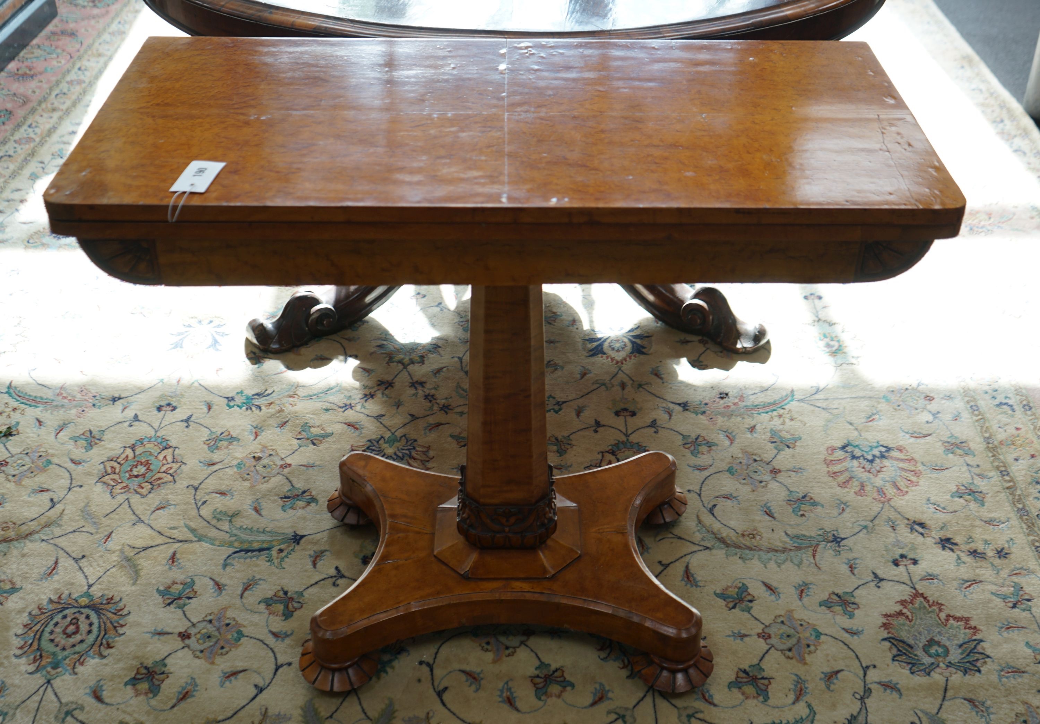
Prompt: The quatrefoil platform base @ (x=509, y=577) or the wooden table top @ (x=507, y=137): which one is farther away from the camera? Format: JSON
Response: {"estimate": "quatrefoil platform base"}

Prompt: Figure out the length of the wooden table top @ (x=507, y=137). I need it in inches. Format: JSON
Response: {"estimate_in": 37}

